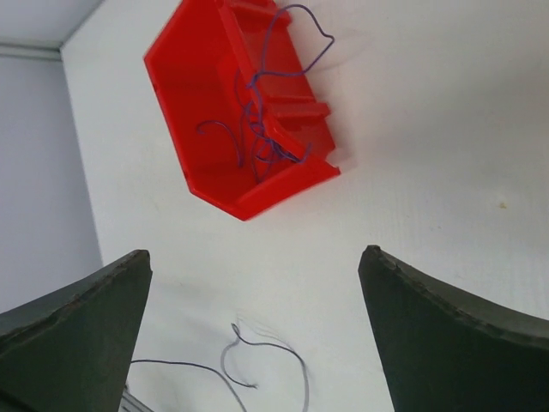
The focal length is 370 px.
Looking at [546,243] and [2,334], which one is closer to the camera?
[2,334]

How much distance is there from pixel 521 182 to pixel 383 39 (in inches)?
5.29

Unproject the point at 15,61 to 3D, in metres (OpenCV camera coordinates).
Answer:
(-0.484, -0.269, 0.665)

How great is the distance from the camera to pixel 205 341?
1.662ft

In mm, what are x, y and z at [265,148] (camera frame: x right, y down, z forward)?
(-9, -56, 359)

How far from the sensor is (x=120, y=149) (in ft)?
1.91

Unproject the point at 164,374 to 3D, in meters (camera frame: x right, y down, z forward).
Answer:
(-0.188, 0.287, 0.617)

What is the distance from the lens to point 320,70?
31.1cm

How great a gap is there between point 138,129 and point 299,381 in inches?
15.74

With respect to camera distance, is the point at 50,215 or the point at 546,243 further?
the point at 50,215

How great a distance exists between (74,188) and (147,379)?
0.40 m

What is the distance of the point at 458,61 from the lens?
24.2 centimetres

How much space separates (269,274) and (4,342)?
340 millimetres

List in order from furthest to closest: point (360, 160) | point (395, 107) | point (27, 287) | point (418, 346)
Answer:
point (27, 287) > point (360, 160) > point (395, 107) > point (418, 346)

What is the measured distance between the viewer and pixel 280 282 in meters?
0.39

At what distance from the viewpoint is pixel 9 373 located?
0.203 ft

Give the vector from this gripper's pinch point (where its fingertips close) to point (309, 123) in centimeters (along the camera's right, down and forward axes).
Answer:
(3.4, -8.3, 13.9)

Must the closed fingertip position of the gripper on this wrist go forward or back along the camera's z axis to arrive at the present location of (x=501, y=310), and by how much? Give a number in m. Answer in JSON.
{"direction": "back", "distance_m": 0.063}

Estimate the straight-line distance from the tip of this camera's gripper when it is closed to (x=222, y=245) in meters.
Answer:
0.30

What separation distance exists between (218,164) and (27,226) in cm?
53.0

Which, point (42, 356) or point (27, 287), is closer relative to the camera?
point (42, 356)

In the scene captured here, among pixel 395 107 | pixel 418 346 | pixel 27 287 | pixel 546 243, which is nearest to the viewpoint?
pixel 418 346

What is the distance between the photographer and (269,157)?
0.36 m

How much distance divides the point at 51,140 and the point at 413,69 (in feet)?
2.29

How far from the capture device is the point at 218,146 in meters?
0.36

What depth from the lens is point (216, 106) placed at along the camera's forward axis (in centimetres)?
37.3

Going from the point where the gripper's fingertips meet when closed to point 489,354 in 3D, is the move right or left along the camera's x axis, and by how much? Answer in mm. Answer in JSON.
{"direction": "right", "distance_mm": 47}
